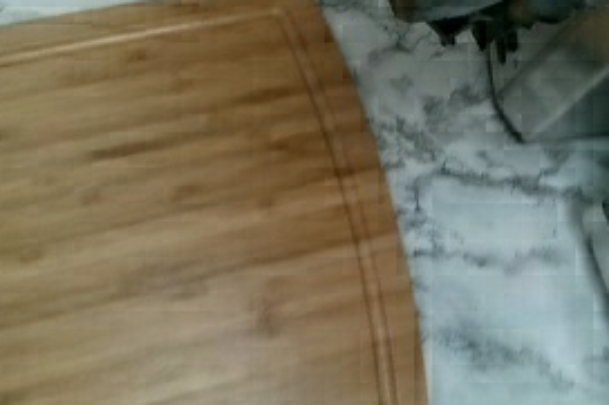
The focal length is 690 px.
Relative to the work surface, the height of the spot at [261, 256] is 1.7cm.
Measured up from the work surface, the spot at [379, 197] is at 1.6cm.
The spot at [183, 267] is 1.7cm above the work surface.
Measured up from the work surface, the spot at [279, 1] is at 1.8cm.
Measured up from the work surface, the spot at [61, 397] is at 1.6cm.
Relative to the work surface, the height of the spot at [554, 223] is 0.0cm.
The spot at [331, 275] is 1.7cm above the work surface.
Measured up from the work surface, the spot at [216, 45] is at 1.8cm.
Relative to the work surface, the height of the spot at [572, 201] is 0.0cm.
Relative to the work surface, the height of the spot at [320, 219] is 1.7cm.
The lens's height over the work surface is 38.3cm.
